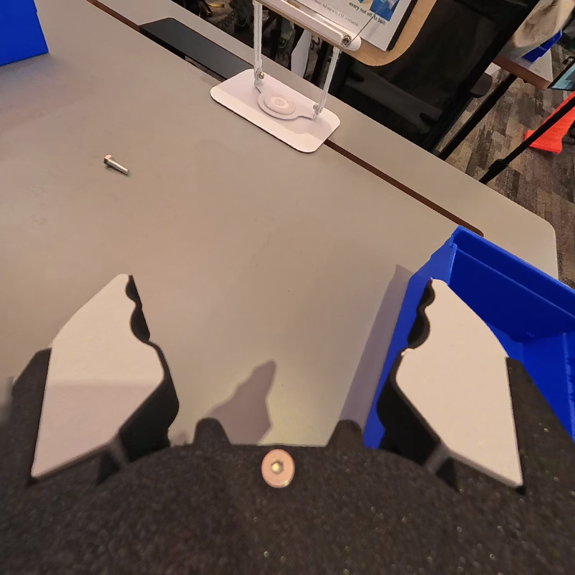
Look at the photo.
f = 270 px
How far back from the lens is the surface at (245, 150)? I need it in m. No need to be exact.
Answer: Roughly 0.44 m
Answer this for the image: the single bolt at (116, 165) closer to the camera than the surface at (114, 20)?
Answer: Yep
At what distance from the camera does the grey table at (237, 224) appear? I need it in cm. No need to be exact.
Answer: Roughly 36 cm
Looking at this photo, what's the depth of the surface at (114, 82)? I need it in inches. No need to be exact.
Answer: Roughly 17 in
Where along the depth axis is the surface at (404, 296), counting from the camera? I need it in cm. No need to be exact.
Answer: Roughly 38 cm
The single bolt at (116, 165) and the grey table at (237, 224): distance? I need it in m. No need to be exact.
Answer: Roughly 0.18 m
